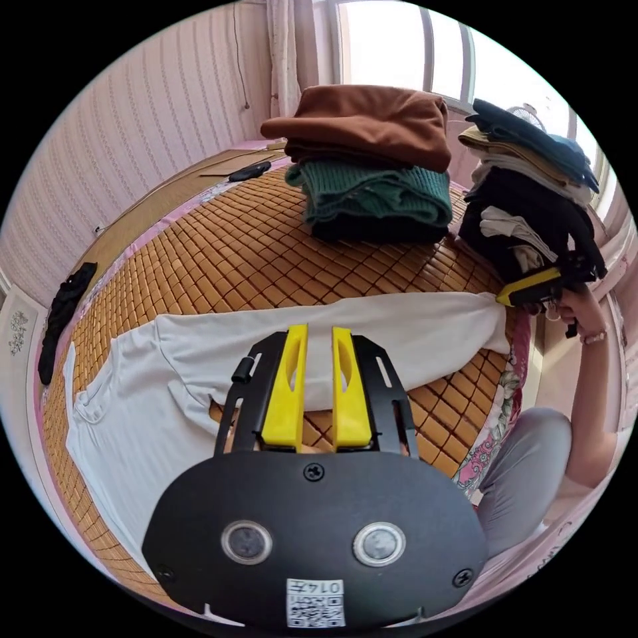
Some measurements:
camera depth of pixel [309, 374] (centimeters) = 22.1
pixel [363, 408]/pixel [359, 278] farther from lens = pixel [359, 278]
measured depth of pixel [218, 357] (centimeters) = 23.5
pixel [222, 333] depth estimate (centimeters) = 25.2
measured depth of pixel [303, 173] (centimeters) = 25.1
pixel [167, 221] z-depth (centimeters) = 46.6
